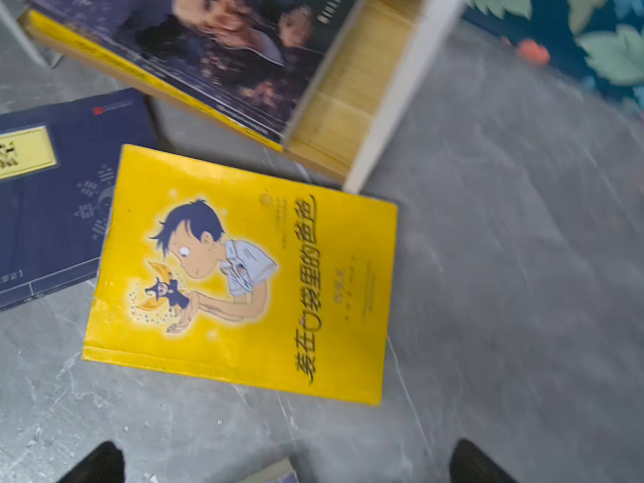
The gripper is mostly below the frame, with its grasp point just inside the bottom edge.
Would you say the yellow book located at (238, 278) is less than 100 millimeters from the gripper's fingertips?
no
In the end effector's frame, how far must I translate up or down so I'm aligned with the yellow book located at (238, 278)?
down: 31 millimeters
